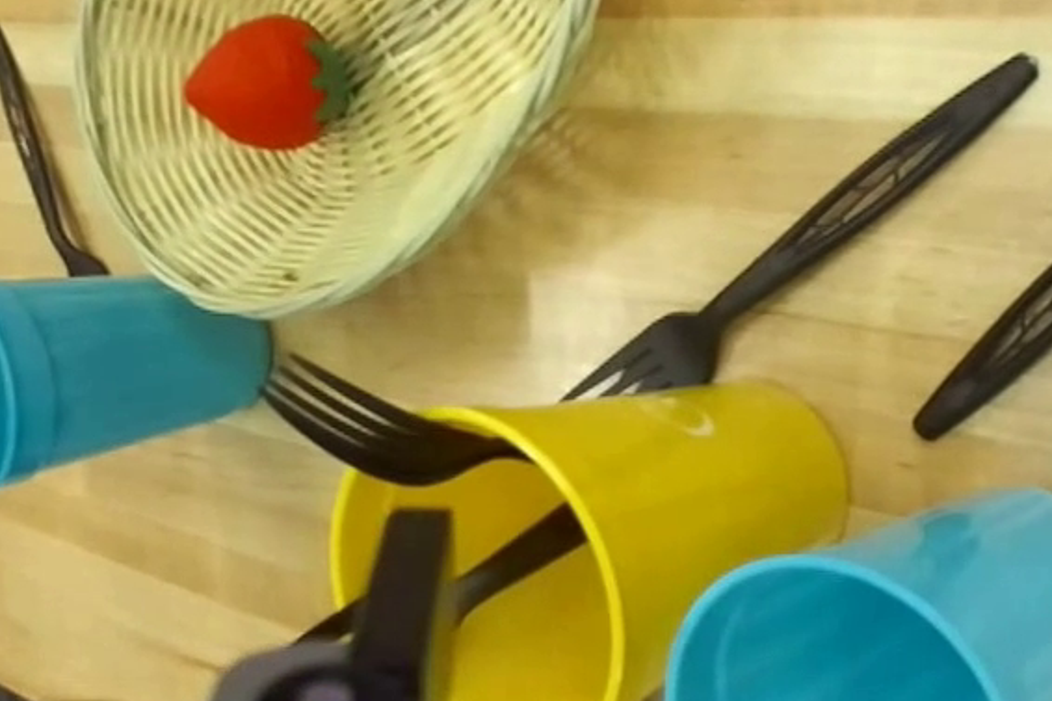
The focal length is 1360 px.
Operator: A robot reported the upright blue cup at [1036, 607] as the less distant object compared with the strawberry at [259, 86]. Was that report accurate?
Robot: yes
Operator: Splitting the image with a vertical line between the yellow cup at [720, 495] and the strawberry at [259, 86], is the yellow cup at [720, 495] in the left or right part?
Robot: right
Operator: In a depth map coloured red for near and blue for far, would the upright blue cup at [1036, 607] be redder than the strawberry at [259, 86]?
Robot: yes
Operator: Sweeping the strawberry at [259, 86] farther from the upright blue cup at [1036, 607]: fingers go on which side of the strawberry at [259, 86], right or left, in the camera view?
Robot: right
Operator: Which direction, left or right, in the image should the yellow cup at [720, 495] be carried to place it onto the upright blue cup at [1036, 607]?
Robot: right
